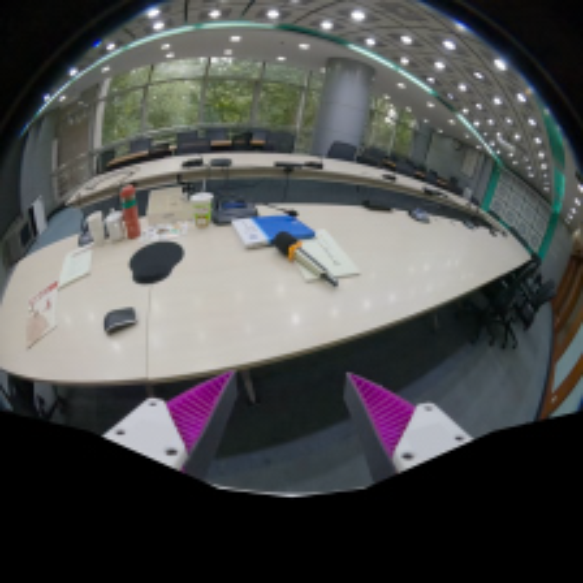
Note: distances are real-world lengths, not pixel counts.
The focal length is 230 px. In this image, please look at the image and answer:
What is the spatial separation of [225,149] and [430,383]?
4.15m

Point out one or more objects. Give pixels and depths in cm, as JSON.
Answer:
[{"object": "mouse", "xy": [121, 321], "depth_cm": 45.0}, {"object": "table", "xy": [287, 313], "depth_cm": 59.7}]

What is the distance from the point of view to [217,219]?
2.931 feet

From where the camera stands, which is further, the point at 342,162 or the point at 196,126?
the point at 196,126

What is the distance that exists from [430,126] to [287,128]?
567.5cm

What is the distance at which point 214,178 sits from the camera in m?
1.78

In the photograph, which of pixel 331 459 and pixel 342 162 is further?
pixel 342 162

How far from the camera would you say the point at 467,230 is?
5.774ft

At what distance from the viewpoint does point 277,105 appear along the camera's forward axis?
4.13 metres

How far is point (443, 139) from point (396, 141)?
2610 millimetres

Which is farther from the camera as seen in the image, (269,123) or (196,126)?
(269,123)

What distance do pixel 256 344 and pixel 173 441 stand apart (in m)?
0.45

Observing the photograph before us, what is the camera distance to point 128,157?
241.1 cm

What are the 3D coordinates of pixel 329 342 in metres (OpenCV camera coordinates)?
(0.092, 0.127, 0.549)

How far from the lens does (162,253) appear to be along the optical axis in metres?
0.70

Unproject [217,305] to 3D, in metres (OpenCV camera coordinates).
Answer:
(-0.196, 0.040, 0.577)

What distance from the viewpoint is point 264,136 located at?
12.827 feet

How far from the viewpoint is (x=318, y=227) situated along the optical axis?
1.01 m
